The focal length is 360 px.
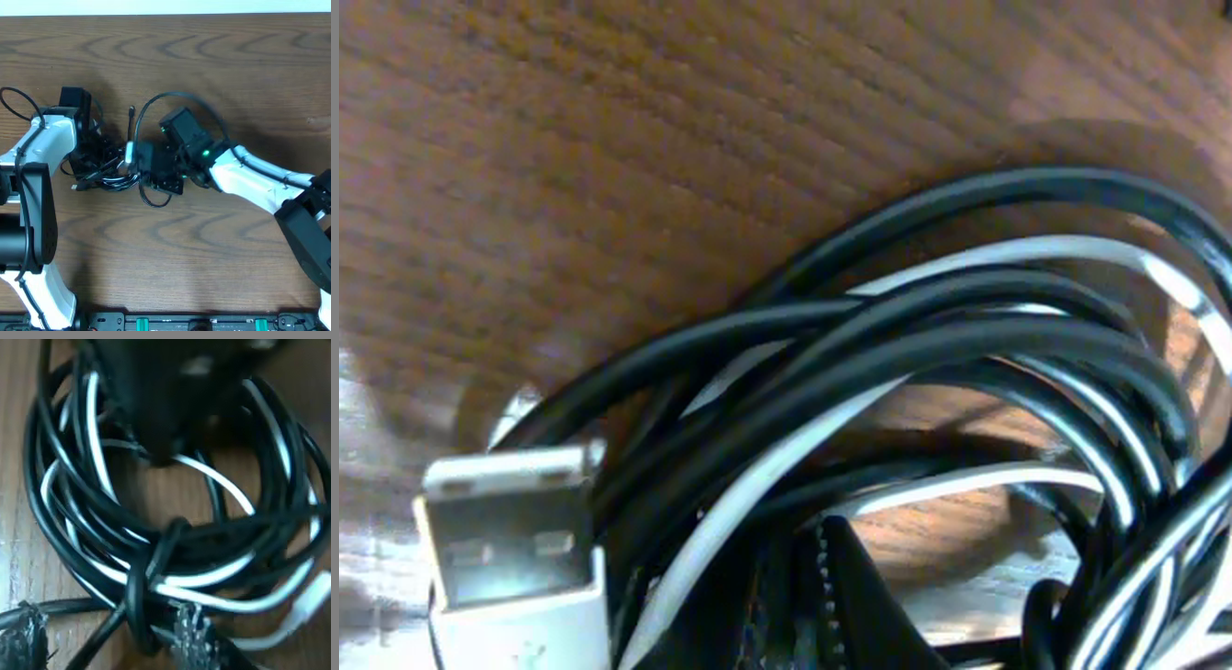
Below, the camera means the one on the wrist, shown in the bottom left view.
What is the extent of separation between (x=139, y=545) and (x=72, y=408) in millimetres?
56

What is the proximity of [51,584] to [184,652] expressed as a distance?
76 millimetres

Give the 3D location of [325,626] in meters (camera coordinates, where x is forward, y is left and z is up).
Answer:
(0.148, -0.060, -0.046)

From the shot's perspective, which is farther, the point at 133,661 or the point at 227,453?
the point at 227,453

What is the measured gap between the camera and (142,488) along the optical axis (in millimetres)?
150

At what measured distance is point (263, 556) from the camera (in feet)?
0.435

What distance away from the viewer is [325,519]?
15.1cm

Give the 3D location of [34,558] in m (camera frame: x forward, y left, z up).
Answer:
(0.135, 0.051, -0.021)

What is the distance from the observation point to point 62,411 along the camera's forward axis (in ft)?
0.450

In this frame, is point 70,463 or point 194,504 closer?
point 70,463

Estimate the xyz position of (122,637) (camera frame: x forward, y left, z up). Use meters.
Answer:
(0.133, 0.016, -0.049)

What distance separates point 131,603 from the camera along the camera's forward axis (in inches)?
4.46

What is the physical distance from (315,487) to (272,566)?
4.6 cm

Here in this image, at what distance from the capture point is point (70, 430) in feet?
0.440

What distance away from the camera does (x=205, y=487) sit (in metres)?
0.155

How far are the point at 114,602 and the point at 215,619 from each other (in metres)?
0.041

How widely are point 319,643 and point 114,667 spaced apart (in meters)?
0.077

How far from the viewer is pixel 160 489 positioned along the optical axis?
0.152 m

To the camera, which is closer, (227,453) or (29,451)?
(29,451)

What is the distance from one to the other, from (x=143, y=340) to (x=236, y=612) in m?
0.094

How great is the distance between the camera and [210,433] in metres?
0.163
